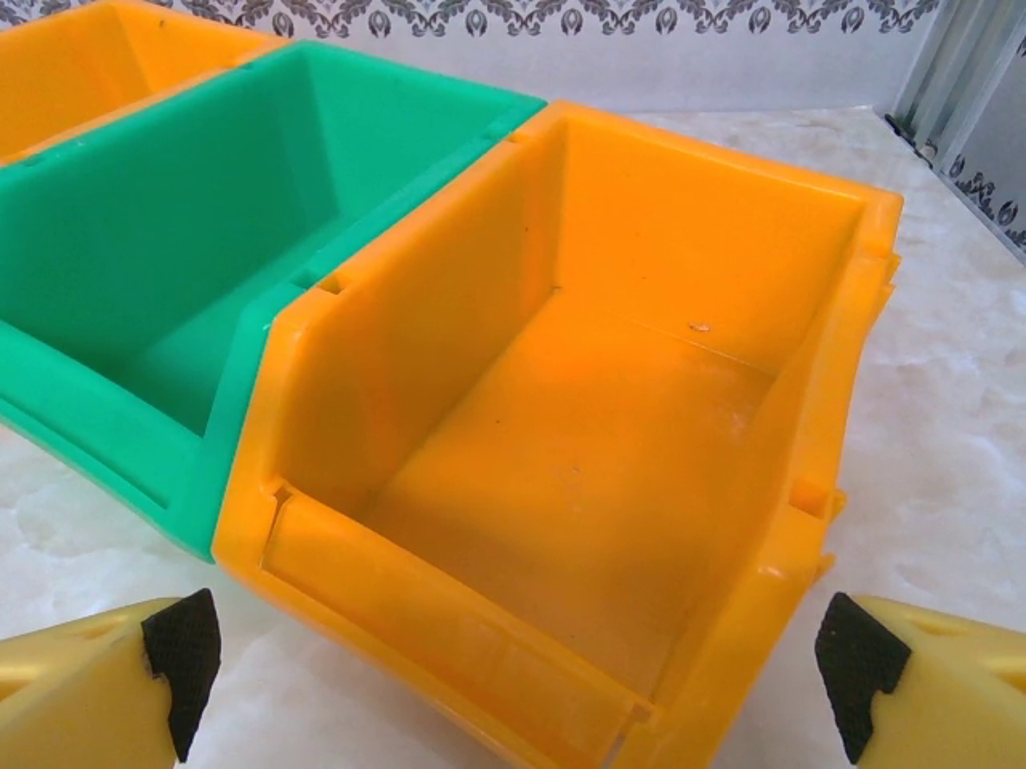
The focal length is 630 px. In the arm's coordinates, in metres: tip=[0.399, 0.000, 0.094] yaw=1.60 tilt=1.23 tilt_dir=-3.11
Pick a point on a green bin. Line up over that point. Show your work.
Green bin: at (193, 273)
Going straight down, the gripper lands at: (519, 714)
Error right in the picture ~ -0.127 m
Error up in the picture ~ 0.169 m
Picture right, in the arm's axes = (cos(yaw), sin(yaw)) = (cos(1.60), sin(1.60)) = (-0.029, 1.000)
Picture up, in the arm's axes = (-sin(yaw), cos(yaw)) = (-1.000, -0.029)
Move = error right * picture right + error up * picture up = -0.127 * (-0.029, 1.000) + 0.169 * (-1.000, -0.029) = (-0.165, -0.132) m
New position = tip + move = (0.399, 0.000) + (-0.165, -0.132) = (0.234, -0.132) m
Length of the move = sqrt((-0.165)**2 + (-0.132)**2) = 0.211 m
Already lined up (within 0.02 m)? 0.211 >= 0.02, so no
